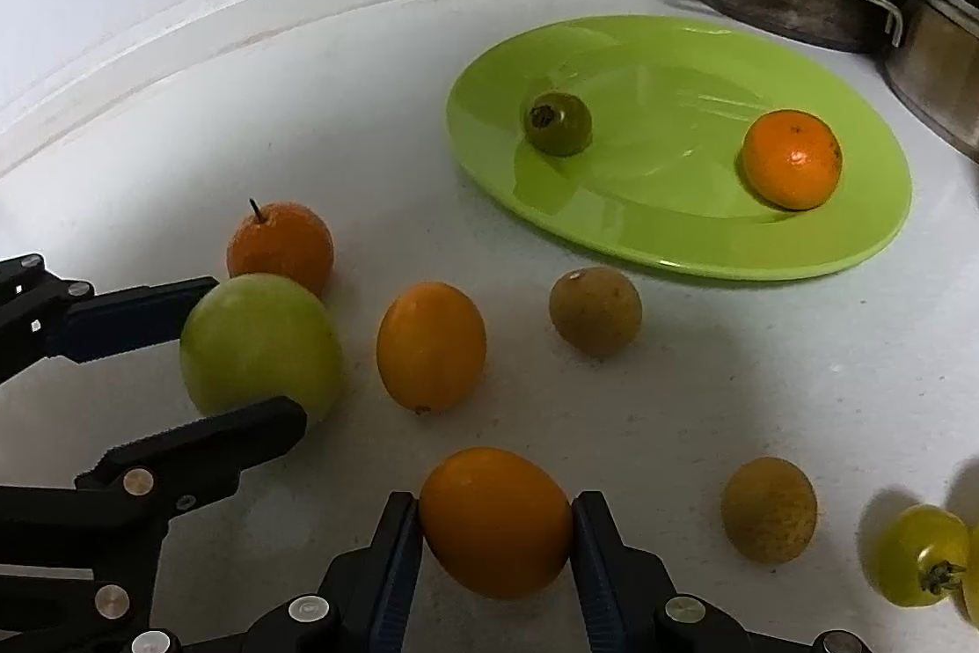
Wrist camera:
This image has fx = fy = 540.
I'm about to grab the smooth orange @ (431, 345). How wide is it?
3.1 centimeters

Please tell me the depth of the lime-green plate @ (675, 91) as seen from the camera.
25.1 centimeters

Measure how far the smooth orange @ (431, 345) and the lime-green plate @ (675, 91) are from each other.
20.6 centimeters

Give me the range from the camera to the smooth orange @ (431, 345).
14.7 centimeters

